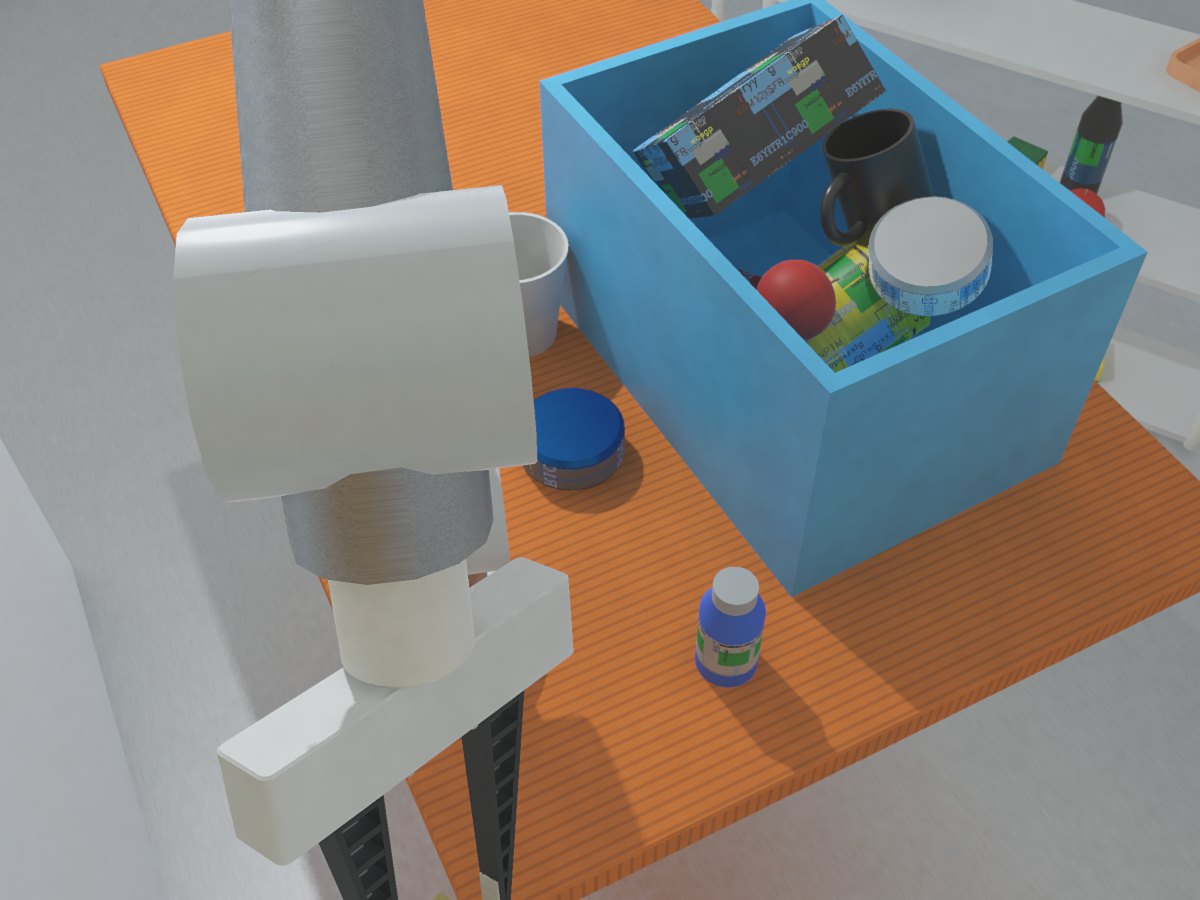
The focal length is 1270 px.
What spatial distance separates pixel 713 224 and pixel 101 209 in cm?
169.4

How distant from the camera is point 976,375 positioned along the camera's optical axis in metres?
0.84

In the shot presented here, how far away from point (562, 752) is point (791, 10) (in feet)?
2.05

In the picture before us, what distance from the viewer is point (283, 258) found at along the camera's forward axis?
0.38 m

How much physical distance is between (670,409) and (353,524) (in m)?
0.61

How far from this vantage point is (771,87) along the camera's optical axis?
36.95 inches

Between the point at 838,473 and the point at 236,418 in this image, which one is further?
the point at 838,473

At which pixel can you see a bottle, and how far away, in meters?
(730, 628), 0.835 meters

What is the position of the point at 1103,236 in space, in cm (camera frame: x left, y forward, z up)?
(-34.1, 86.1, 14.5)

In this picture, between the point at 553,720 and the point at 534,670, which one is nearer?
the point at 534,670

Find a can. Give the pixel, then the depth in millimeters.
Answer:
(930, 256), 886 millimeters

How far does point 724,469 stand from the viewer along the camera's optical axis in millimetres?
953

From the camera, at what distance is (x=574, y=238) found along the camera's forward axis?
104.5 cm

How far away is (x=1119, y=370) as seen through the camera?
7.046 feet

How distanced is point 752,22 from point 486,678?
721 mm

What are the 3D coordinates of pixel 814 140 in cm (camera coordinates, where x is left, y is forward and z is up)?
(-16.1, 95.2, 23.2)

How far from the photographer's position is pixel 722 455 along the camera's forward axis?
3.105 ft

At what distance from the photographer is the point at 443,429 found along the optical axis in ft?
1.27
